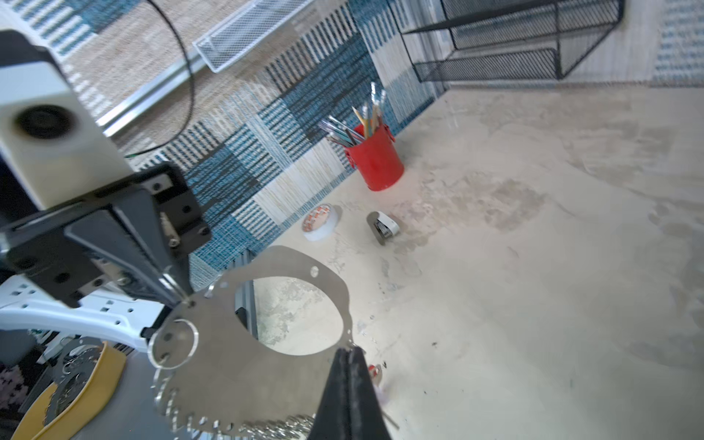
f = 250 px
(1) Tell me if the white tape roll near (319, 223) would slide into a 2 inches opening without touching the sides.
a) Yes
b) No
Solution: b
